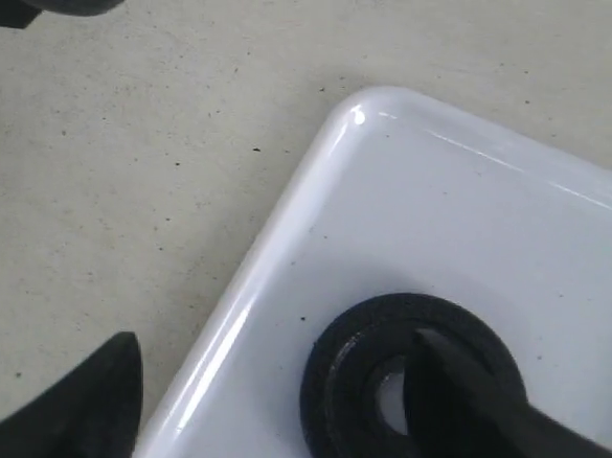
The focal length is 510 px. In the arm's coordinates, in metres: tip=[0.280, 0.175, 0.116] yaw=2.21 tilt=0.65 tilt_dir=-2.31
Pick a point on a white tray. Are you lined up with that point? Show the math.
White tray: pixel (413, 193)
Where the gripper would land if lowered straight down: (304, 372)
Error right in the picture ≈ 0.053 m
Error up in the picture ≈ 0.086 m
Picture right, in the arm's axes = (cos(yaw), sin(yaw)) = (cos(2.21), sin(2.21)) = (-0.597, 0.803)
Picture up, in the arm's axes = (-sin(yaw), cos(yaw)) = (-0.803, -0.597)
Move = error right × picture right + error up × picture up = 0.053 × (-0.597, 0.803) + 0.086 × (-0.803, -0.597) = (-0.101, -0.009) m
New position = tip + move = (0.280, 0.175) + (-0.101, -0.009) = (0.179, 0.166) m
Length of the move = √((-0.101)² + (-0.009)²) = 0.101 m
Lined up (within 0.02 m)? 0.101 ≥ 0.02, so no
